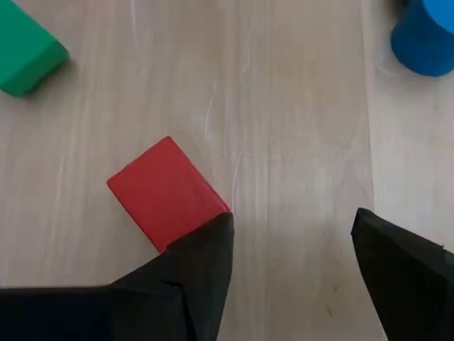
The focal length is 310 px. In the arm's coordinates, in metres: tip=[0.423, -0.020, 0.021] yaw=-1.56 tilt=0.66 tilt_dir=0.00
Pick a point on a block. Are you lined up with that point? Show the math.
Block: at (165, 192)
Spot straight below the gripper: (291, 231)
Error right in the picture ≈ -0.049 m
Error up in the picture ≈ 0.012 m
Picture right, in the arm's axes = (cos(yaw), sin(yaw)) = (cos(-1.56), sin(-1.56)) = (0.011, -1.000)
Picture up, in the arm's axes = (-sin(yaw), cos(yaw)) = (1.000, 0.011)
Move = error right × picture right + error up × picture up = -0.049 × (0.011, -1.000) + 0.012 × (1.000, 0.011) = (0.011, 0.049) m
New position = tip + move = (0.423, -0.020) + (0.011, 0.049) = (0.434, 0.029) m
Distance to move = √(0.011² + 0.049²) = 0.050 m
Lined up (within 0.02 m)? 0.050 ≥ 0.02, so no
